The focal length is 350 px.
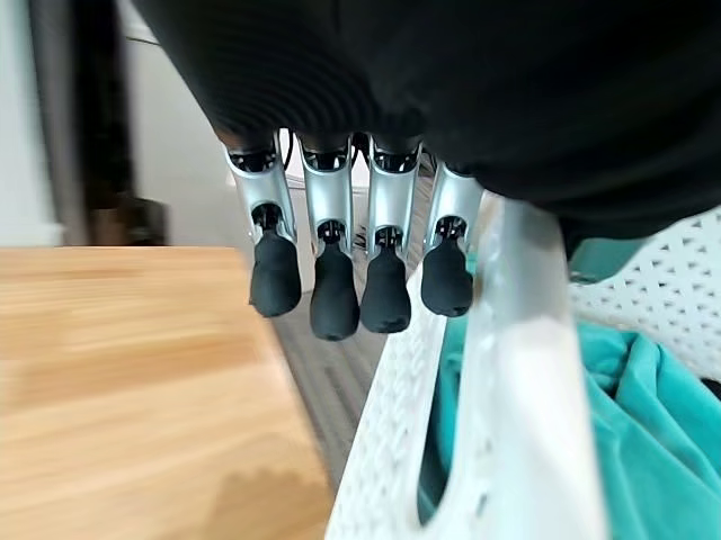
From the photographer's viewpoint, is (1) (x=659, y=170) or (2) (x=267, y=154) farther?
(2) (x=267, y=154)

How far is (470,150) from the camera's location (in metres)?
0.063

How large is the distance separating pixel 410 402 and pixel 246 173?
10.3 centimetres

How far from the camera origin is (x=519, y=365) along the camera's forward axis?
0.248ft

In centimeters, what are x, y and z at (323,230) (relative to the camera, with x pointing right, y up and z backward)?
(-1.7, 2.3, -13.0)

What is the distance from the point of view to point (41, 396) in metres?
0.233

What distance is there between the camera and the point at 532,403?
0.073 m

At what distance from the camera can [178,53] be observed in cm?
5.7

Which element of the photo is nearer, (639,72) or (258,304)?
(639,72)

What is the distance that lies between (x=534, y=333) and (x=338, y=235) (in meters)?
0.079

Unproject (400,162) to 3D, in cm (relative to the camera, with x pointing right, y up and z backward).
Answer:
(0.9, 3.5, -9.5)

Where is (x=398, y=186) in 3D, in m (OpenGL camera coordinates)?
(0.009, 0.032, -0.107)

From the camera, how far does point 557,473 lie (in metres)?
0.068

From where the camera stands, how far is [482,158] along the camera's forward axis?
6.3 centimetres

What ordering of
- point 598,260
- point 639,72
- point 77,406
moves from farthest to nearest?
1. point 77,406
2. point 598,260
3. point 639,72

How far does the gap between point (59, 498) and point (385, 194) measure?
0.819 ft

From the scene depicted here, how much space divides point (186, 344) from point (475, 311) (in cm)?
27.7

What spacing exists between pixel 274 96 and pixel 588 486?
0.312 ft

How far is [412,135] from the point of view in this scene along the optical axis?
0.234 feet

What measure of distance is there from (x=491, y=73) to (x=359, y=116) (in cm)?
2.8

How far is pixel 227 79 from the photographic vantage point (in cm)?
6.1

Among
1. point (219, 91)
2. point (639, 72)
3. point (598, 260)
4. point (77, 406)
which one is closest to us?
point (639, 72)

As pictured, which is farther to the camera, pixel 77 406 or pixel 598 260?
pixel 77 406
